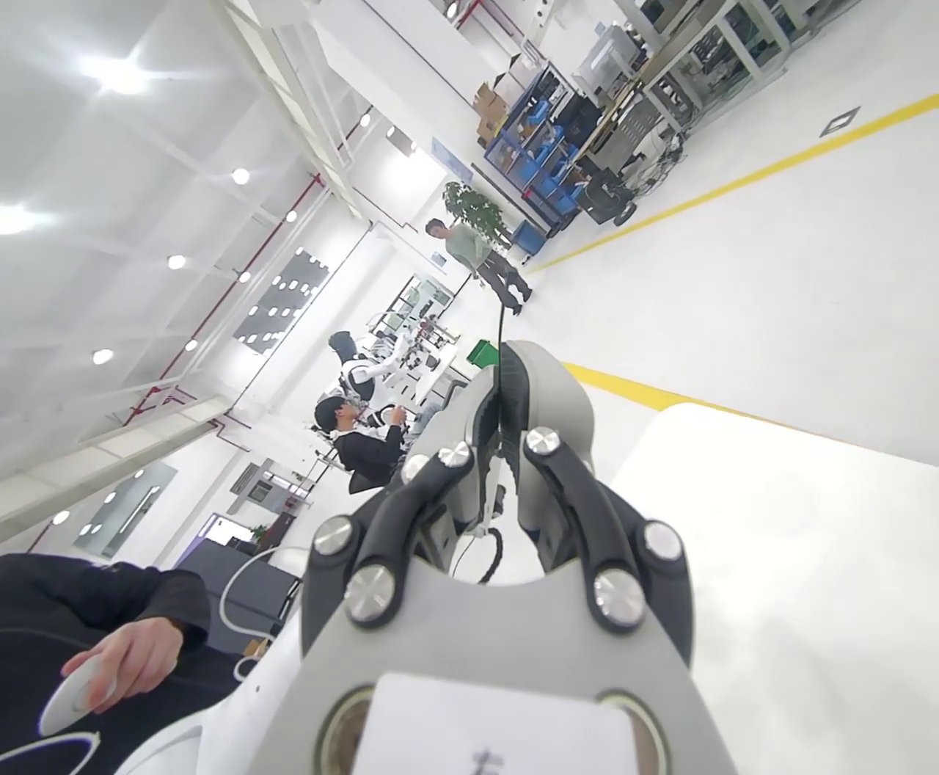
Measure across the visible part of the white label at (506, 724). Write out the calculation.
Actual span ≈ 3.7 cm
Endpoints: (366, 724), (634, 724)
Span in pixels = 634 - 366 = 268 px
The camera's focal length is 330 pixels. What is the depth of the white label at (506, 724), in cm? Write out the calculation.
Depth = focal length × actual span / span in pixels = 330 × 3.7 / 268 = 4.6 cm
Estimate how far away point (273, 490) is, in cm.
568.1
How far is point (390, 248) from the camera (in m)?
6.868
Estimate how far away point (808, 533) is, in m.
0.304
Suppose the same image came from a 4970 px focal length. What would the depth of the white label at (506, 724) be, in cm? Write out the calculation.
Depth = focal length × actual span / span in pixels = 4970 × 3.7 / 268 = 68.6 cm
